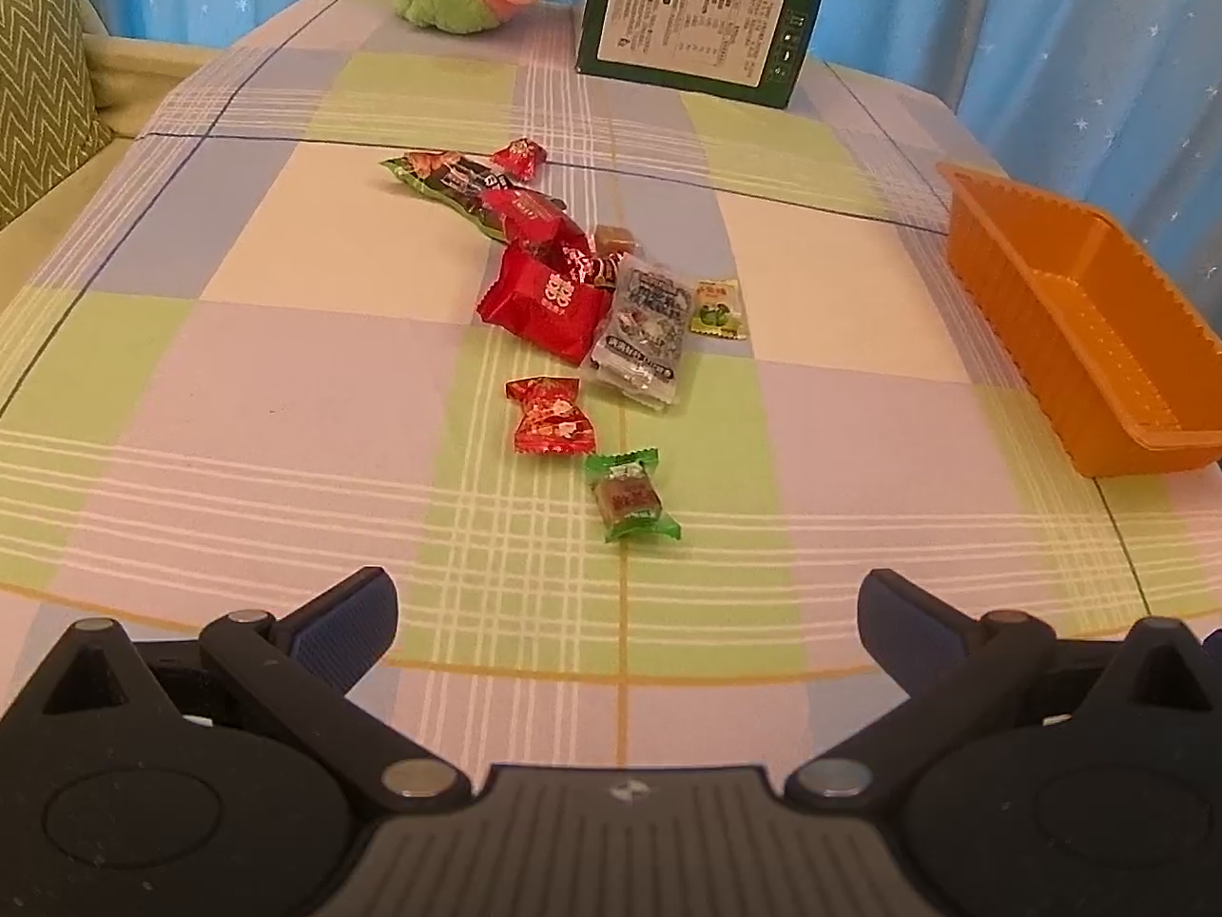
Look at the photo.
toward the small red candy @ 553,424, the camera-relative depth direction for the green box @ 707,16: closer
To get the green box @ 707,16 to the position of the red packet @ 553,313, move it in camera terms 4.1 inches left, 11.7 inches down and 9.1 inches back.
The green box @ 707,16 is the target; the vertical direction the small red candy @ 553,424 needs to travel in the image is up.
